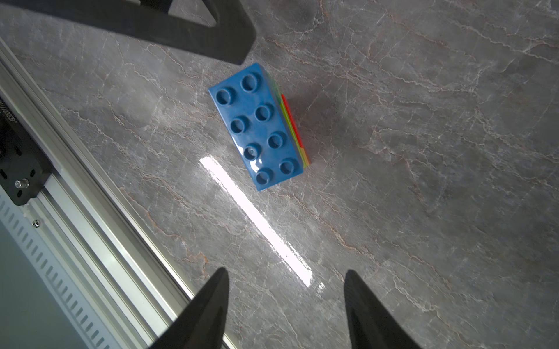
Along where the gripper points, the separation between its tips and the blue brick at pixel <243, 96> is 49mm.
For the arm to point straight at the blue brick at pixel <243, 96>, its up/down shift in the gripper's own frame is 73mm up.
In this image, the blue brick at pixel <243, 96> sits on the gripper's left.
